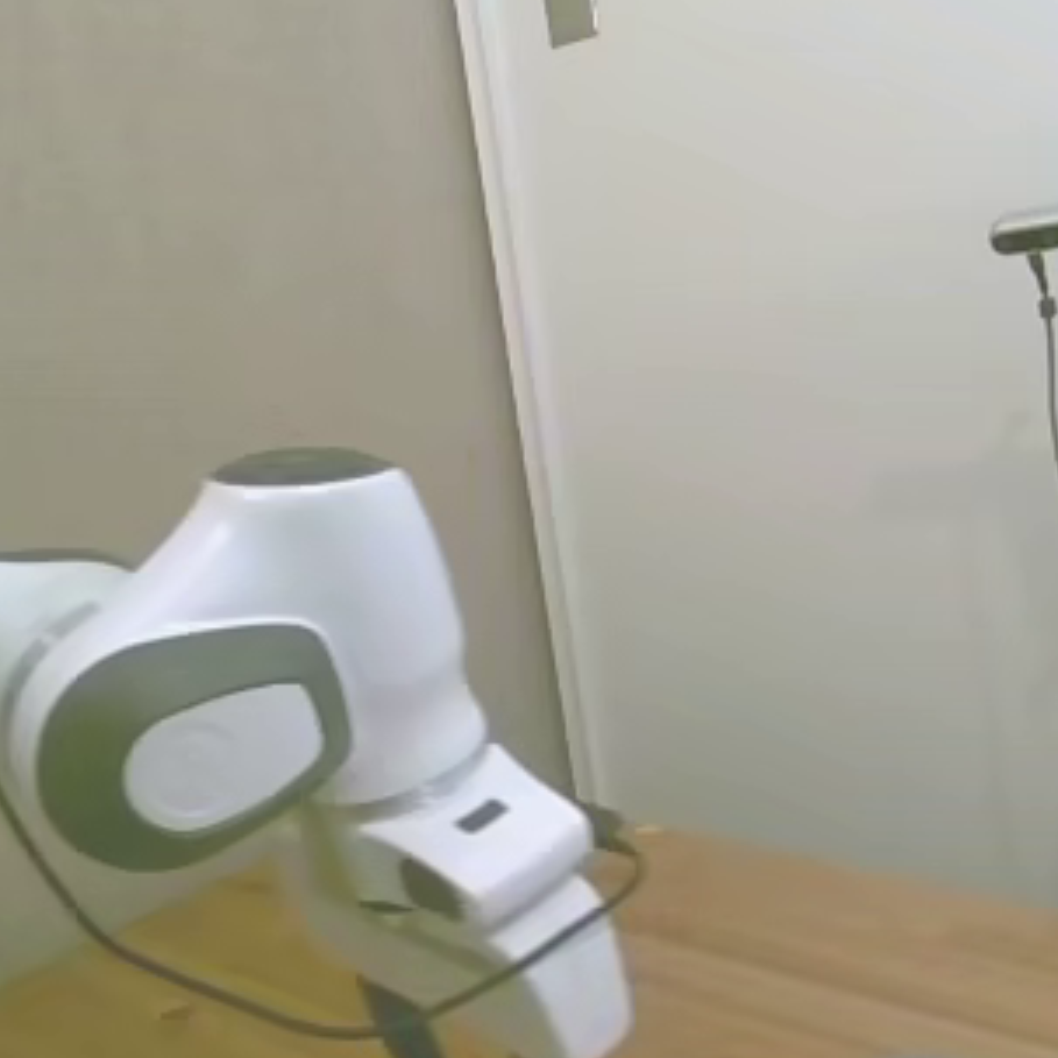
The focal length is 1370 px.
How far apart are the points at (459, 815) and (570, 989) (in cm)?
8.1
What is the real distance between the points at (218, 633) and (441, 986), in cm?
20.3
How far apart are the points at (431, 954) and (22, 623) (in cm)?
21.5
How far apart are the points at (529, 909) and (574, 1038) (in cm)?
5.4
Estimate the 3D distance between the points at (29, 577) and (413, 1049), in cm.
28.7
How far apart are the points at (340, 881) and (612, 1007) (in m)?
0.122
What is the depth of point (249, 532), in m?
0.494
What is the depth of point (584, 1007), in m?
0.542
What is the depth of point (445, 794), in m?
0.547
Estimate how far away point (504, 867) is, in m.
0.525
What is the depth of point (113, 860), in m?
0.477
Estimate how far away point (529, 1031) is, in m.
0.561
